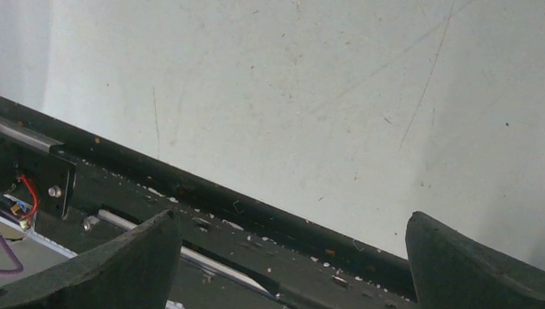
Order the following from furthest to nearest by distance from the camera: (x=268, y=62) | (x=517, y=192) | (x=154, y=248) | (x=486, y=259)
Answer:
(x=268, y=62), (x=517, y=192), (x=154, y=248), (x=486, y=259)

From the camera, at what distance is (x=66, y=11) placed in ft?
1.49

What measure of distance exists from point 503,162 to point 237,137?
24.1 centimetres

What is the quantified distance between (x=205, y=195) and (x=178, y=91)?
0.11 meters

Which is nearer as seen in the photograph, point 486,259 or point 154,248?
point 486,259

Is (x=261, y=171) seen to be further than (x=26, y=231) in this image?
No

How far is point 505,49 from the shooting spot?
1.000 feet

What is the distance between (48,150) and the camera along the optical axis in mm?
486

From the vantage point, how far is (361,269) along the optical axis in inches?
14.75

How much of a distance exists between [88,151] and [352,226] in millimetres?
320

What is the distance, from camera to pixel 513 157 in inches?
12.24

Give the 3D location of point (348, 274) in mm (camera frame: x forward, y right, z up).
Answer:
(371, 73, -116)

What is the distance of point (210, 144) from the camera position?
0.41 meters

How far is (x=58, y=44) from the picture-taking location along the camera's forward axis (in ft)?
1.52

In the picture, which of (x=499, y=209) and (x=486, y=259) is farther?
(x=499, y=209)

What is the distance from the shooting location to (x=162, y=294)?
5.09 inches

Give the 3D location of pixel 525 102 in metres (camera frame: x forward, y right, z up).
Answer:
(0.303, 0.201, 0.042)

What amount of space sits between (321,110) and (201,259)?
0.21m

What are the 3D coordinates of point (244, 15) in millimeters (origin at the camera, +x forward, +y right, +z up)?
(380, -26, 130)

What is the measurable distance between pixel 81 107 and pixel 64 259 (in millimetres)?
192

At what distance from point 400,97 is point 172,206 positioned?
0.26 metres

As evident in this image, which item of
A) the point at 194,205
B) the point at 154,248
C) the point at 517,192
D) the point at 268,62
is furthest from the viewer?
the point at 194,205

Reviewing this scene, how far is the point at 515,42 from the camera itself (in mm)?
302
